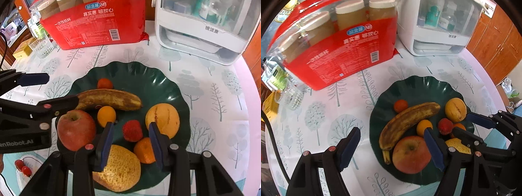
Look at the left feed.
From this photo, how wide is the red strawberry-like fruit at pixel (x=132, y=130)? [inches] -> 1.1 in
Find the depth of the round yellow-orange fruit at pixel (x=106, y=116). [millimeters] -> 167 mm
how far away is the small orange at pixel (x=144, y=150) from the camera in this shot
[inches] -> 5.5 in
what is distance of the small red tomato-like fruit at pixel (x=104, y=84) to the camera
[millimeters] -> 205 mm
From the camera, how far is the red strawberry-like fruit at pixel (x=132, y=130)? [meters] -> 0.155 m
